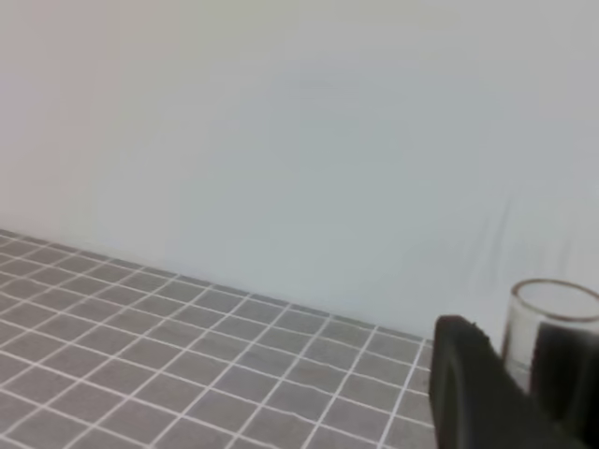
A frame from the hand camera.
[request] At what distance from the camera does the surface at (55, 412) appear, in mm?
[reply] 425 mm
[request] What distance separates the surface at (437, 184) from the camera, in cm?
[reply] 51.6 cm
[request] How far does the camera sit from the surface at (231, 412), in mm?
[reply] 437 mm
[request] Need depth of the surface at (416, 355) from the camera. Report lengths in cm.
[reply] 53.5 cm
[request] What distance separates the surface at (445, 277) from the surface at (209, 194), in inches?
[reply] 10.3 in
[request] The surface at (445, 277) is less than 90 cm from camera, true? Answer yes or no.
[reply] yes
